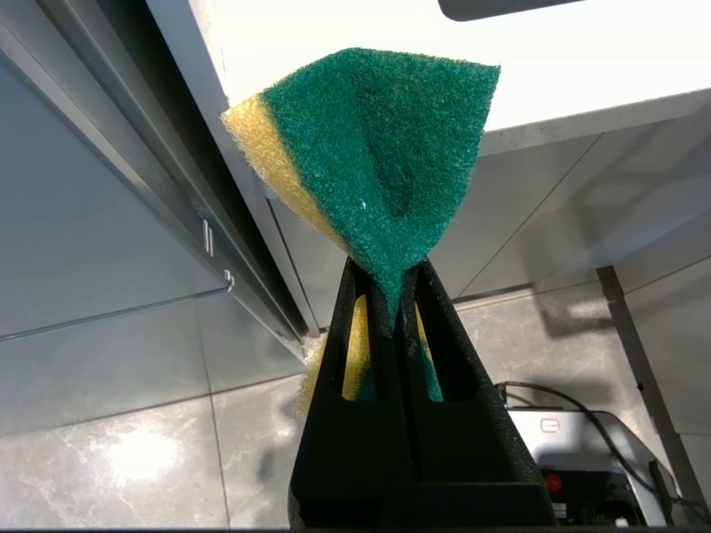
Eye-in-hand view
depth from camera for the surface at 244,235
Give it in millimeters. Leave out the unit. 455
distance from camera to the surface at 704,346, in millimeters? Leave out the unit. 900
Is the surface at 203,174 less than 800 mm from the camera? Yes
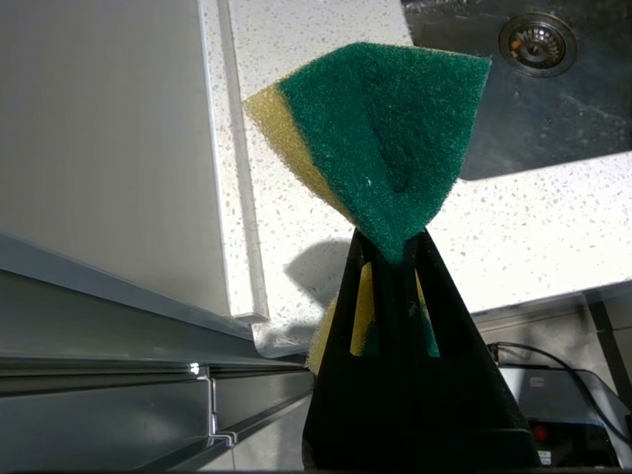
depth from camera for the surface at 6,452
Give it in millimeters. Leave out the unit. 158
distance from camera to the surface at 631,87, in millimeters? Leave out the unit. 600
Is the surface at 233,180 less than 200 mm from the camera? No
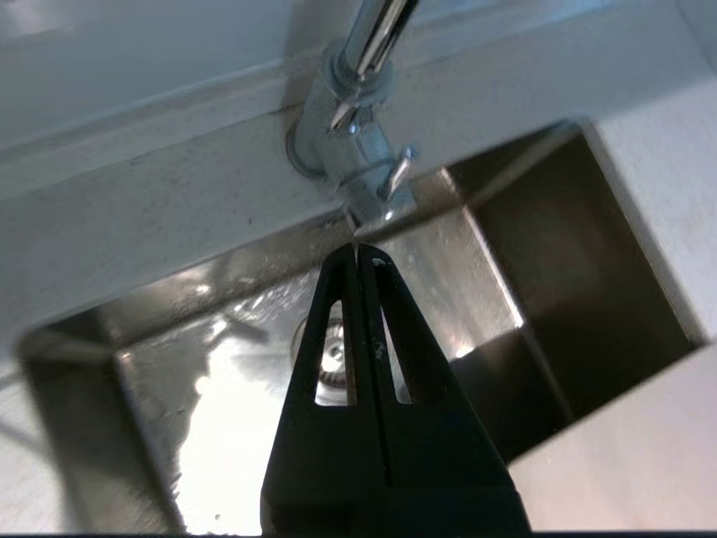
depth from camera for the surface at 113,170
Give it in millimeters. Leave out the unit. 376
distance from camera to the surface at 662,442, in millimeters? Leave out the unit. 445
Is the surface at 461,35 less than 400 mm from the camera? No
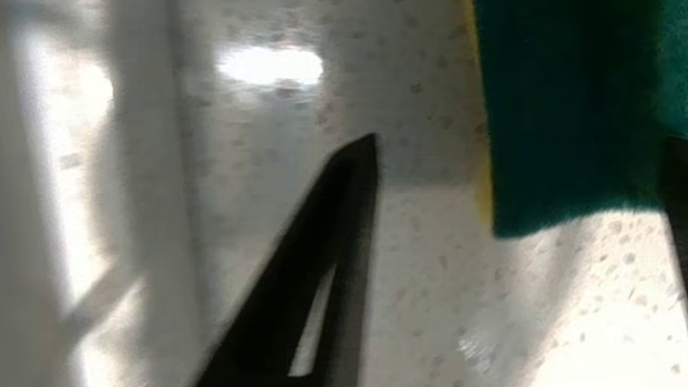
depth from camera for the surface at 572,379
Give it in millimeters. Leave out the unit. 214
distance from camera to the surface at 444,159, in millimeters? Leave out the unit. 193
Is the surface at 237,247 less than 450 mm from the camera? Yes
